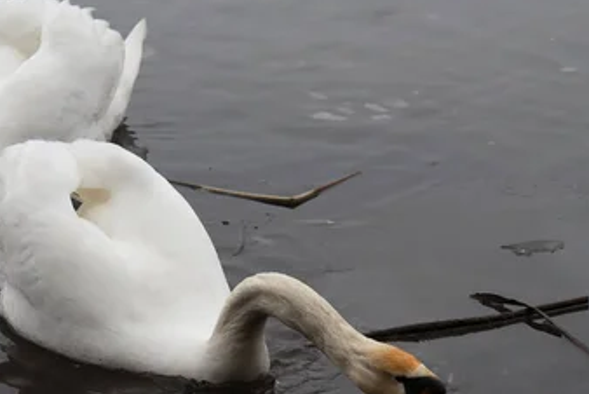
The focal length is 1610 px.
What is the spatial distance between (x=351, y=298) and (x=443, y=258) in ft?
2.77

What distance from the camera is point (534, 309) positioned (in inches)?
339

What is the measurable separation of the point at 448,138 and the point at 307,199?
158 cm

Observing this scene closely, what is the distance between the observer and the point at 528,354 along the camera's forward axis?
830 centimetres

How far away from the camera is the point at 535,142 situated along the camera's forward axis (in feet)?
37.2

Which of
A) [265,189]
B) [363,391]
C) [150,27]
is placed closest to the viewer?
[363,391]

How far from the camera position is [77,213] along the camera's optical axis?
28.8 feet

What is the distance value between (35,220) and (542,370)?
8.76 ft

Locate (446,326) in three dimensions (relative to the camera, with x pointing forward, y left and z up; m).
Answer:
(8.47, -0.80, -0.68)

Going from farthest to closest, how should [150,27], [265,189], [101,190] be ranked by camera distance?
1. [150,27]
2. [265,189]
3. [101,190]

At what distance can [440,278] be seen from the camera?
9.23 metres

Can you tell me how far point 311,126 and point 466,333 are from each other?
343 cm

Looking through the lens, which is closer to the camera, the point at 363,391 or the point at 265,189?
the point at 363,391

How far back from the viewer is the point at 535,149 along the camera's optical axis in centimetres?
1121

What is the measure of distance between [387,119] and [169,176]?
6.12 feet

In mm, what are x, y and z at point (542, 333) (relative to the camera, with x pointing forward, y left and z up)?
(8543, -1310, -723)

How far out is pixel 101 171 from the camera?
866 cm

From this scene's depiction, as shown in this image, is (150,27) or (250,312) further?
(150,27)

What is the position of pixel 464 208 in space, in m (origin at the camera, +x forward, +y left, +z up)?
(10.22, -1.07, -0.07)

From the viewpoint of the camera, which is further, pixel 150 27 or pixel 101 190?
pixel 150 27

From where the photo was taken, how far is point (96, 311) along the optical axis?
8009 mm

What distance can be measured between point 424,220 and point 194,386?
261 cm

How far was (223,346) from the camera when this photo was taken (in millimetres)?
7773
